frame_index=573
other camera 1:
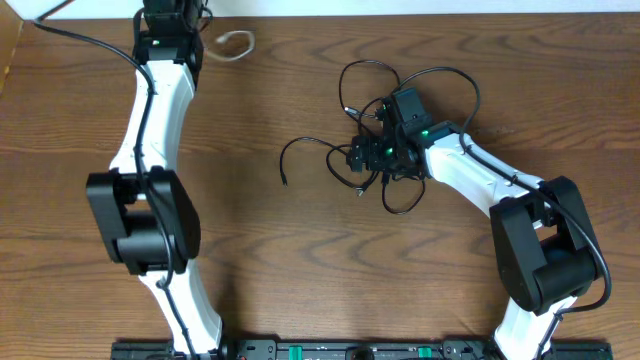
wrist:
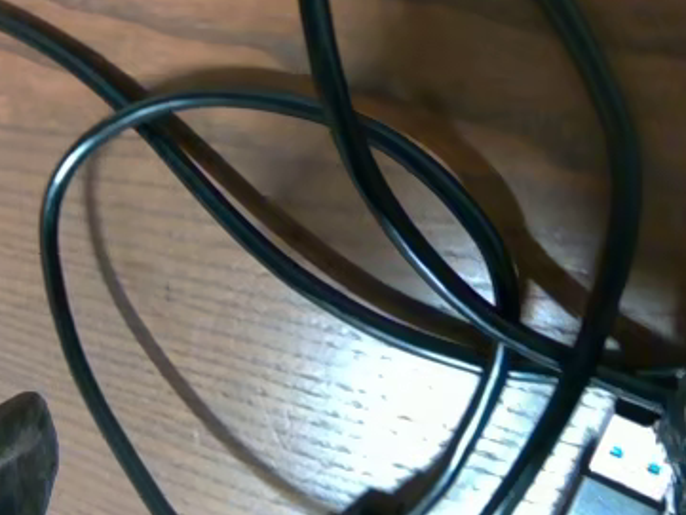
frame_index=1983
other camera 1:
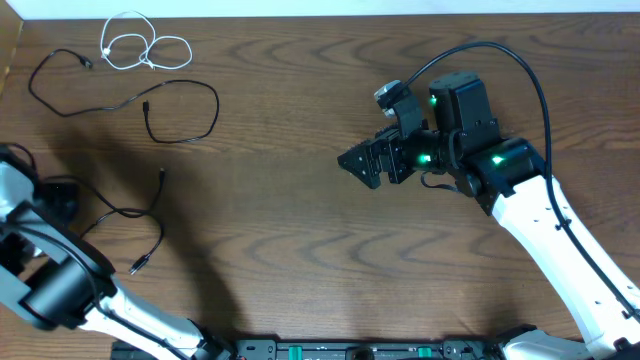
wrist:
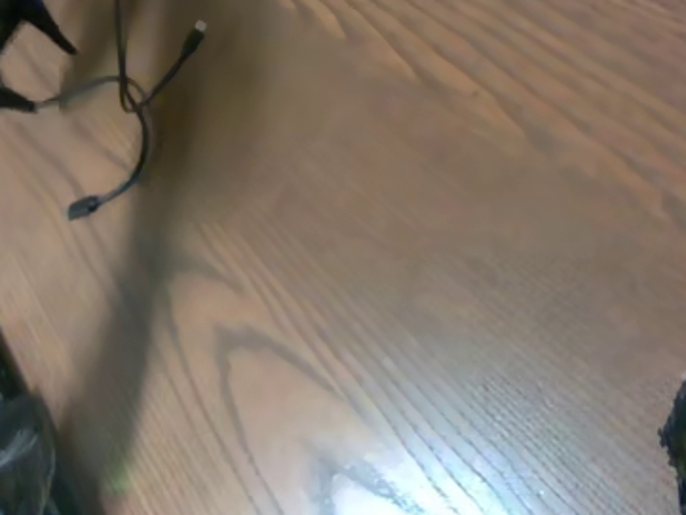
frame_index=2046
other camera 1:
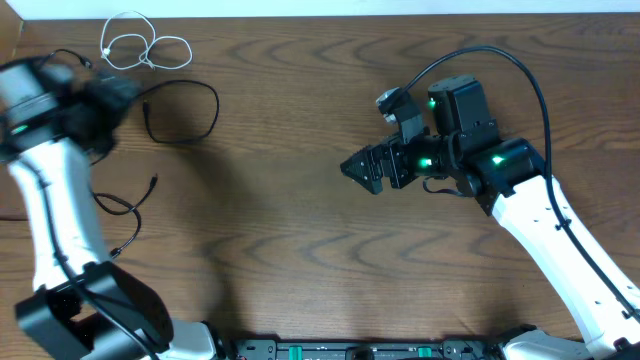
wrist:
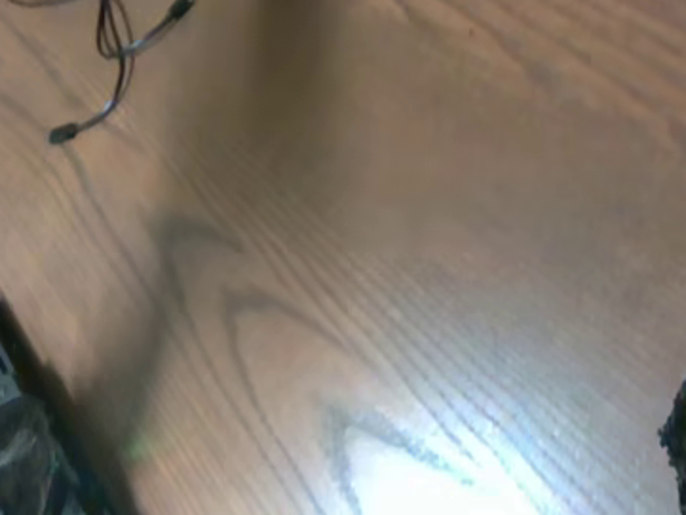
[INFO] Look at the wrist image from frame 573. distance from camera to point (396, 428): 5.1 inches
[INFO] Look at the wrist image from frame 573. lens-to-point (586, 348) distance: 4.1 inches
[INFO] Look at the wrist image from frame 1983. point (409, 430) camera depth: 13.3 inches
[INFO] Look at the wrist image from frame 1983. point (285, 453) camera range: 14.8 inches
